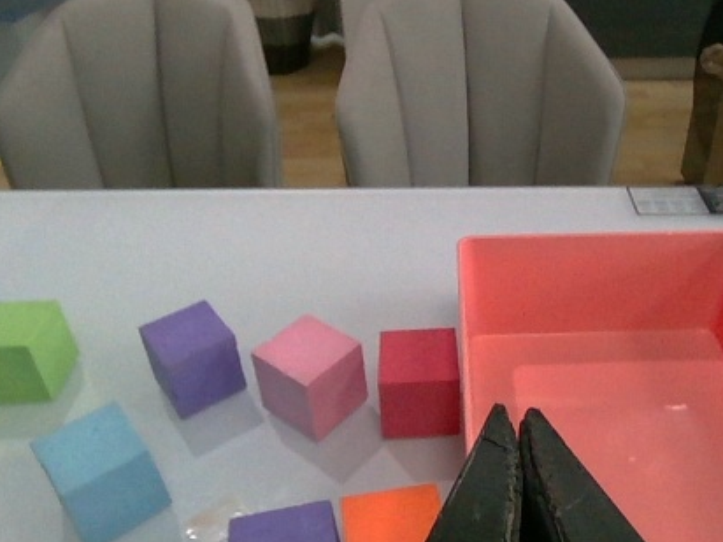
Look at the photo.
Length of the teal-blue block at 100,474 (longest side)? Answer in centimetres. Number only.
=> 8.4
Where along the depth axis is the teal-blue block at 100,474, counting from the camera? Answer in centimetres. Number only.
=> 44.0
